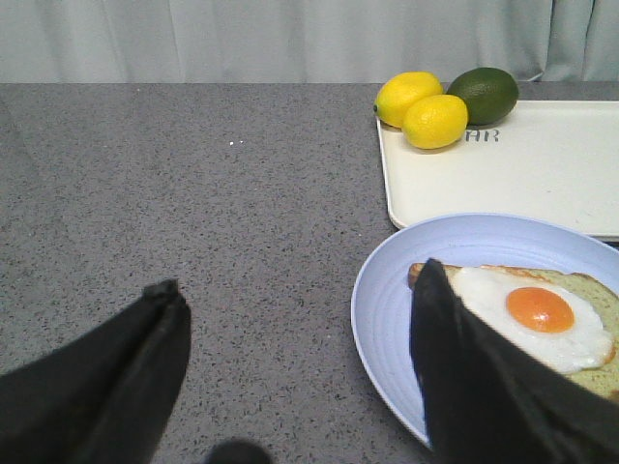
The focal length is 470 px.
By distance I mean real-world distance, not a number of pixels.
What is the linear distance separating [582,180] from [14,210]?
0.568m

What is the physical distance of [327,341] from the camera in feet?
1.108

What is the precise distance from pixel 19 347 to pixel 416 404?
27.7 centimetres

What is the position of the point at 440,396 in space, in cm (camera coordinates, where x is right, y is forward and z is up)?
(2.7, 9.8, -3.8)

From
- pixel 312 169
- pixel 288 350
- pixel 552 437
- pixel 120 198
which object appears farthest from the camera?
pixel 312 169

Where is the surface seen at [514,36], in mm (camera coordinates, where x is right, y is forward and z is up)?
(280, 658, 240)

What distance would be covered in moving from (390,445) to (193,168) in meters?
0.356

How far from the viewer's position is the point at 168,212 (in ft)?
1.522

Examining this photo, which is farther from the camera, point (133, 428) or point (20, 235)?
point (20, 235)

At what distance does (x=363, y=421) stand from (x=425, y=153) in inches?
12.91

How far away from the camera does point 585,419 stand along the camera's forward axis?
0.214ft

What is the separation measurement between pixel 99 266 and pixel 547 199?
41.6 centimetres

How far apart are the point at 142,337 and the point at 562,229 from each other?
37.6 centimetres

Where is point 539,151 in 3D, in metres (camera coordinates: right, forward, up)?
(0.254, 0.531, 0.066)

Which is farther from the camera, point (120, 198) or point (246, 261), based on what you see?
point (120, 198)

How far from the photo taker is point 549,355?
287 mm

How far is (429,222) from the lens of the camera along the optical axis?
392 millimetres

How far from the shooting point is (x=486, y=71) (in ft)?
1.826

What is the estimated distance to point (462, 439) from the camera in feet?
0.292

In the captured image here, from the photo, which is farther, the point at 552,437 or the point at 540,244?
the point at 540,244

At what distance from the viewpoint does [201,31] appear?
0.670 m

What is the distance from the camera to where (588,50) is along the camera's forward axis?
2.193 ft

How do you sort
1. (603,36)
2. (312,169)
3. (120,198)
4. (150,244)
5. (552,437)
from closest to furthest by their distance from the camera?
(552,437), (150,244), (120,198), (312,169), (603,36)
